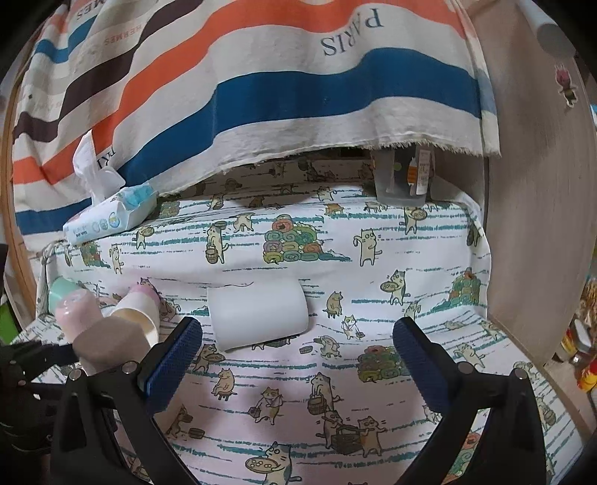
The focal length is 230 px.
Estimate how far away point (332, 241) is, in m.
0.28
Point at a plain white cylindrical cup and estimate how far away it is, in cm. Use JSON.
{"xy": [260, 312], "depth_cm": 24.2}
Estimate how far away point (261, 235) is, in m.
0.28
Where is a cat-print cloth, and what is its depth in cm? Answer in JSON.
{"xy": [326, 404], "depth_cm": 18.0}
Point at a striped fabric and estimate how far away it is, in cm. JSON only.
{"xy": [185, 91], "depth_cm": 25.0}
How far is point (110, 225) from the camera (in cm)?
28.0
